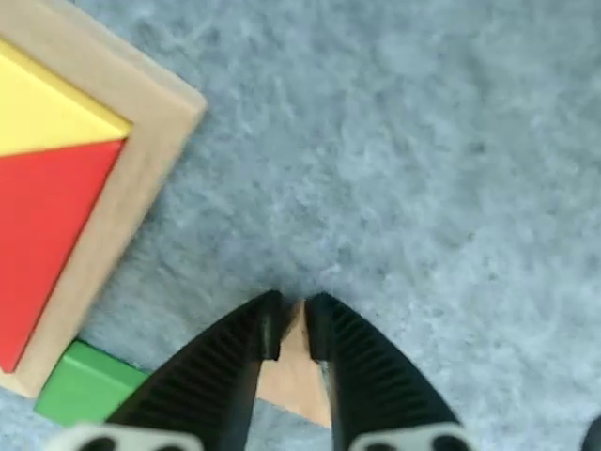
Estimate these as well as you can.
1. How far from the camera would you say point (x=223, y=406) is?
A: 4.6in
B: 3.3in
B
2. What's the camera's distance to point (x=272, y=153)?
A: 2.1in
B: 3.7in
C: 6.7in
B
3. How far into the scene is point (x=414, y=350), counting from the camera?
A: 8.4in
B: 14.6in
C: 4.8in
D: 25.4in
C
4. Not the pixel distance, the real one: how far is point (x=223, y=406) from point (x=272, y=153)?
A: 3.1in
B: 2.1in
B
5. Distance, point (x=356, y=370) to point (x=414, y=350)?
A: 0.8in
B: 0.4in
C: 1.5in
C
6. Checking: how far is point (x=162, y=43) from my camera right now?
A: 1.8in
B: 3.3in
B
